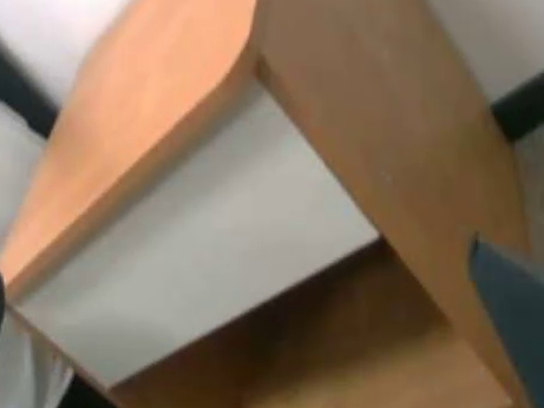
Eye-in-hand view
> Point <157, 337> or point <196, 374>: which one is nearer the camera?
point <157, 337>
> please estimate depth for point <474, 28>
(Unit: centimeters)
72.6
> distance camera point <158, 230>
(Unit: centimeters)
47.7
> Say the depth of point <318, 219>. (Unit: centimeters)
45.1
> Give me the range from the camera to point <439, 169>. (Unit: centimeters)
55.6
> Could you work out the distance between point <318, 219> and point <157, 337>? (Unit: centimeters)
21.3
> Quick one: depth of point <1, 112>? (Unit: centimeters)
79.2
